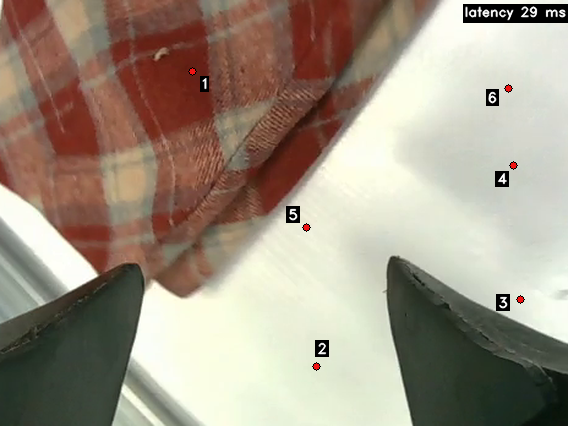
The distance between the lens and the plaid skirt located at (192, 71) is 0.23 meters.
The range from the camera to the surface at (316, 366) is 0.27 meters.
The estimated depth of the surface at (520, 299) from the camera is 0.21 meters.
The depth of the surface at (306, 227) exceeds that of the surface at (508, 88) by 0.07 meters.
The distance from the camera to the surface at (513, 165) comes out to 0.19 meters.
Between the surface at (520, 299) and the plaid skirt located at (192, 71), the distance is 0.18 meters.
